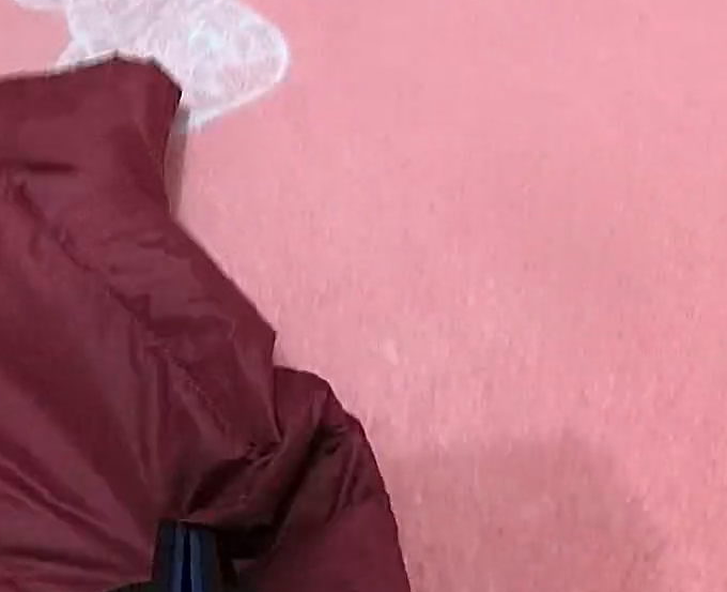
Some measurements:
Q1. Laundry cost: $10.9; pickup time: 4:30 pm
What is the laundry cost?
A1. $10.9

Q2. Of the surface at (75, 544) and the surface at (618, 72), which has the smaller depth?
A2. surface at (75, 544)

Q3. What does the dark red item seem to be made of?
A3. Smooth, thin synthetic fabric

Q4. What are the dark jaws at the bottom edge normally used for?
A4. They are normally used for gripping and picking up objects.

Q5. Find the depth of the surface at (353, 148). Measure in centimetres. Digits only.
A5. 18.2

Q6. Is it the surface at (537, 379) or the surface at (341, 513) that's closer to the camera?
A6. surface at (341, 513)

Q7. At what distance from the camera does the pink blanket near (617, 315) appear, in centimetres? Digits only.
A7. 13.5

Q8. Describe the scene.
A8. A crumpled, slightly shiny dark red garment lies on the left over a soft pink surface. A white patterned shape shows on the pink near the top left. Part of a dark gripper is visible at the bottom edge, and a soft shadow falls on the lower right.

